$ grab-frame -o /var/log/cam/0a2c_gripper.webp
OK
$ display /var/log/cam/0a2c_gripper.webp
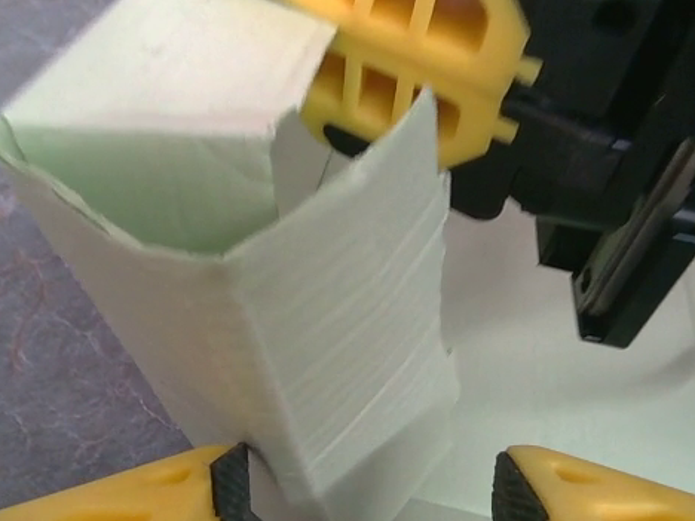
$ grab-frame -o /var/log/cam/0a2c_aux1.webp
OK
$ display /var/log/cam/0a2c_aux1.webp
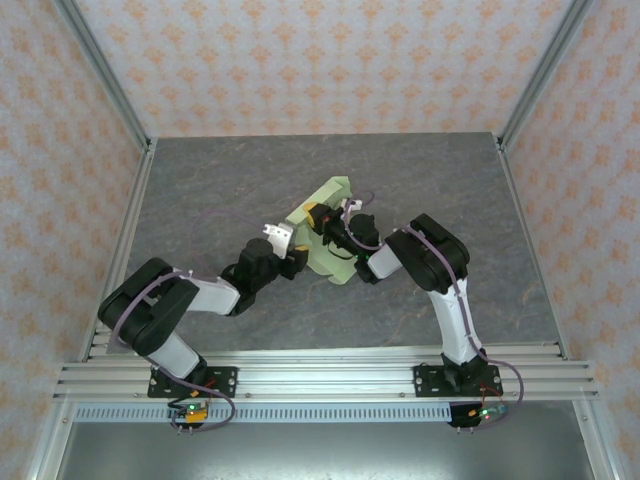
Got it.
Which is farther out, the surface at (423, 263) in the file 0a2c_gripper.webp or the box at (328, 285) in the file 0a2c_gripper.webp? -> surface at (423, 263) in the file 0a2c_gripper.webp
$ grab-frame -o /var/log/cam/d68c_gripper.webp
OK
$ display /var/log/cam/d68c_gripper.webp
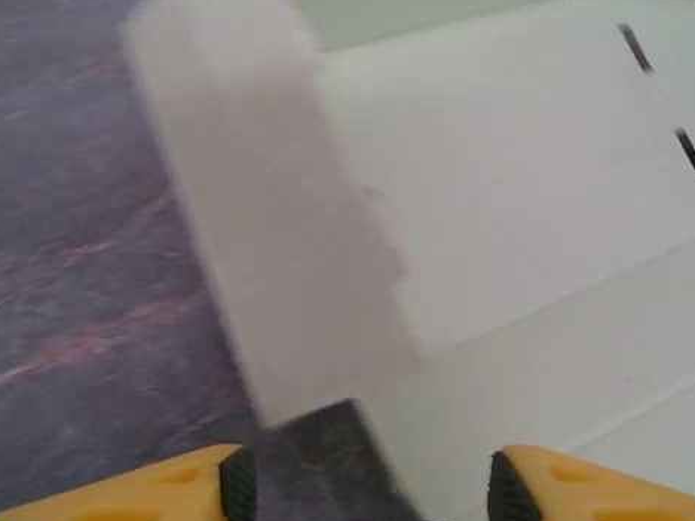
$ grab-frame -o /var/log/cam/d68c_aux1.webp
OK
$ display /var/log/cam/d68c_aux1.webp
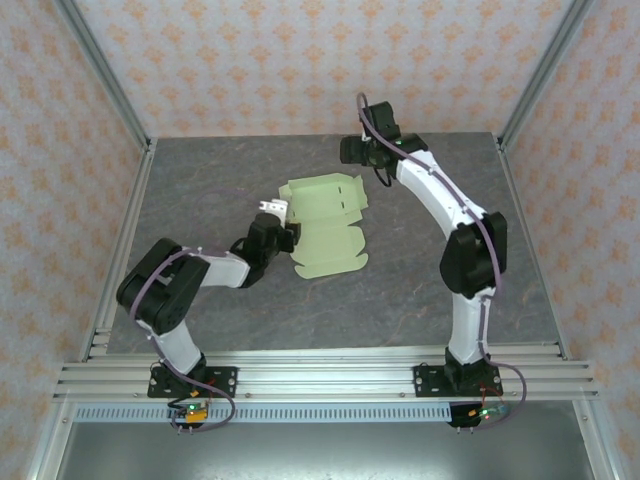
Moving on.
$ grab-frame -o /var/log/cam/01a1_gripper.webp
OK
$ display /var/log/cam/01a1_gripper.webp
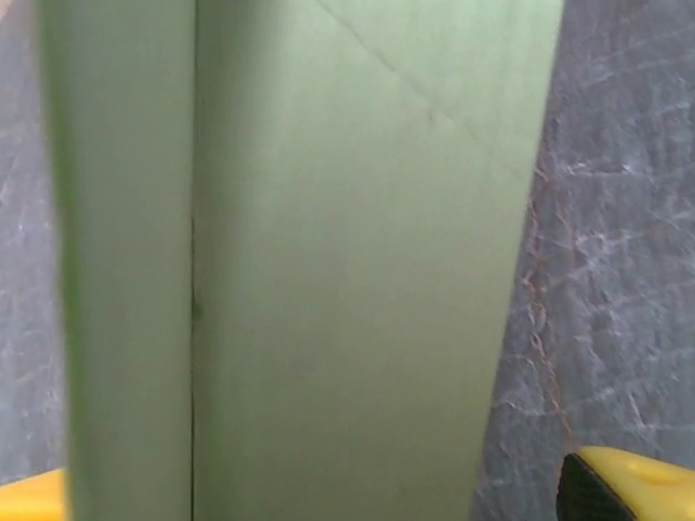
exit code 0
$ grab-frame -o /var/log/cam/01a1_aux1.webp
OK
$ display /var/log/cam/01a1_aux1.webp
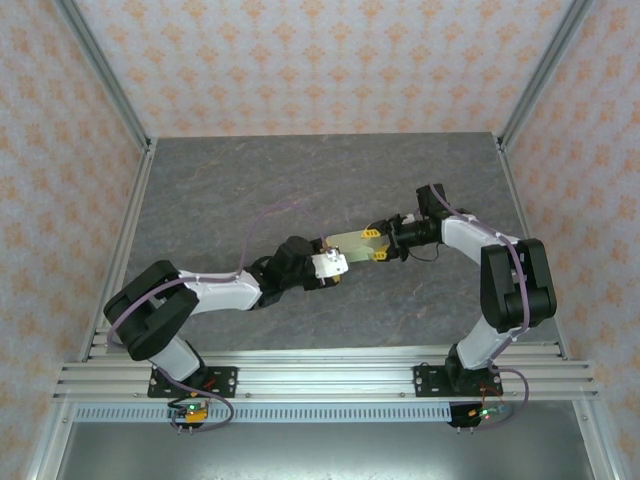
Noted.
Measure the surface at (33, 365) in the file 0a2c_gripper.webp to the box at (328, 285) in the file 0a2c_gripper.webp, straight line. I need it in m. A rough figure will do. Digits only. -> 0.12
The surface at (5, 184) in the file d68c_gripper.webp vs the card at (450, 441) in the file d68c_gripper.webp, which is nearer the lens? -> card at (450, 441) in the file d68c_gripper.webp
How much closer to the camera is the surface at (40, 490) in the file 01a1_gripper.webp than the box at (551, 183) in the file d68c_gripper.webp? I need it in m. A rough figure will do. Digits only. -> 0.13
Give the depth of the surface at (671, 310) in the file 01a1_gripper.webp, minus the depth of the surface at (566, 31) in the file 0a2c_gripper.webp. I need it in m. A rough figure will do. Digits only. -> 0.06
